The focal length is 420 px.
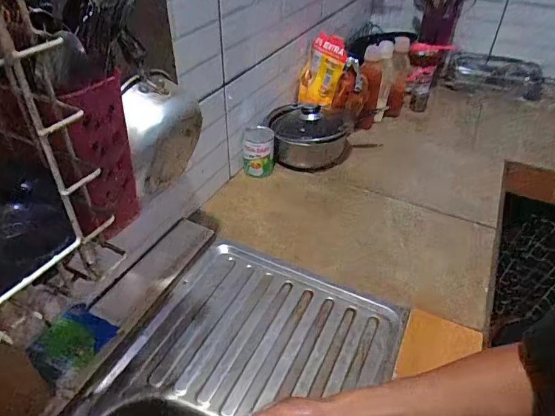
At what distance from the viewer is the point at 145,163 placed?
21.39 inches

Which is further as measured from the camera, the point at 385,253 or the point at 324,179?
the point at 324,179

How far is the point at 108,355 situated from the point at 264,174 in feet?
1.82

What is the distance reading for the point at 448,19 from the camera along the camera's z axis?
1.43 meters

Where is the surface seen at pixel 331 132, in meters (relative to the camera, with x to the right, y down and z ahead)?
(0.141, -0.198, 1.084)

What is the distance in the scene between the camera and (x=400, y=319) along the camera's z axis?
2.354 feet

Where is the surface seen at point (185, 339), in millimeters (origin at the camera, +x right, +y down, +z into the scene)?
(-153, 218, 690)

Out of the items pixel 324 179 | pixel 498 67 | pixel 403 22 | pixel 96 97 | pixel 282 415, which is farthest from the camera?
pixel 403 22

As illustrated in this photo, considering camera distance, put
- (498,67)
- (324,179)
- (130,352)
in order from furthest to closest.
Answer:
1. (498,67)
2. (324,179)
3. (130,352)

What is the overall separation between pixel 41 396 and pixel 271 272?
41.3cm

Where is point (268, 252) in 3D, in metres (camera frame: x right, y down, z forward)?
(-0.018, 0.090, 0.843)

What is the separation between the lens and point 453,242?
85.2 centimetres

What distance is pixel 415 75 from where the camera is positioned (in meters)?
1.34

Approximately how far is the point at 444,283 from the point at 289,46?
78.1 centimetres

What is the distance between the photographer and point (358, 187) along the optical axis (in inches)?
39.85

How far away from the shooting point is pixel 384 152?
1.18 meters

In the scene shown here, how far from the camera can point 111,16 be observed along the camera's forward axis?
13.10 inches

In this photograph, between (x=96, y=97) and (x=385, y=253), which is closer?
(x=96, y=97)

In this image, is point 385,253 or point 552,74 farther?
point 552,74

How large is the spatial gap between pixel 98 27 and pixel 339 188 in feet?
2.43

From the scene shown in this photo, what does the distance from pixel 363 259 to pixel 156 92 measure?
494 millimetres

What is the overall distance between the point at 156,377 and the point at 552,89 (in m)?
1.55

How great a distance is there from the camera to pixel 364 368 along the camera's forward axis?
65.6 cm
